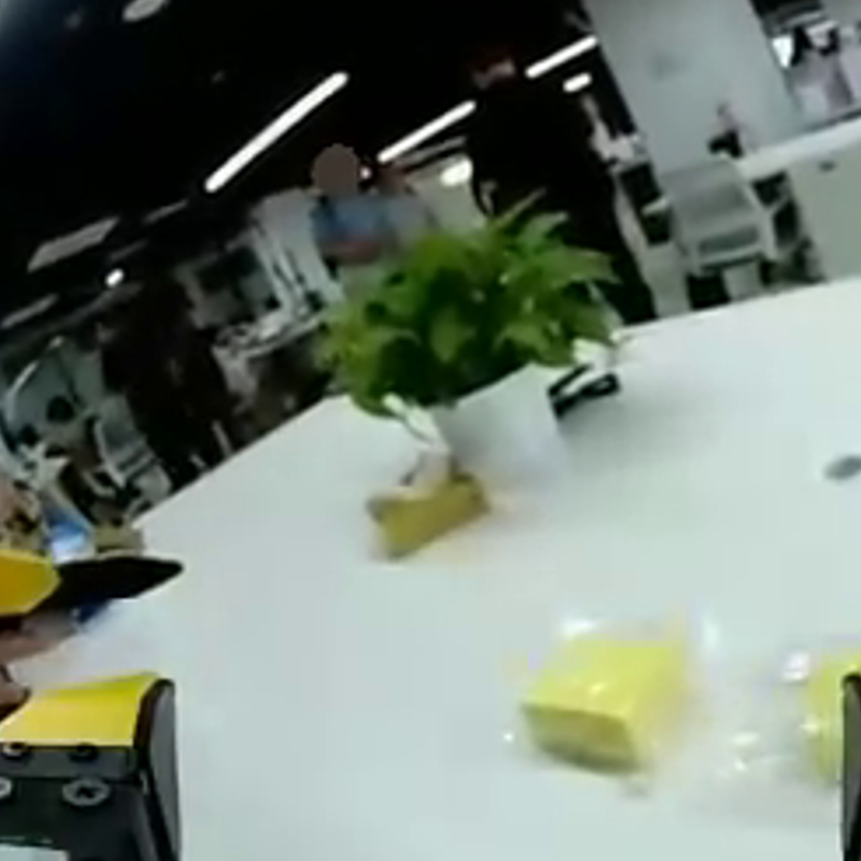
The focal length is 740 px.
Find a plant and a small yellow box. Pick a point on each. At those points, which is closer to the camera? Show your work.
Plant: pixel (495, 302), depth: about 85.7 cm
Small yellow box: pixel (607, 705), depth: about 39.6 cm
Comparison: 39.6 < 85.7
Closer to the camera: small yellow box
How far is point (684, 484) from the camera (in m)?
0.711
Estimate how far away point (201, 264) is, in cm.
539.1
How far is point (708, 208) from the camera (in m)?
3.498
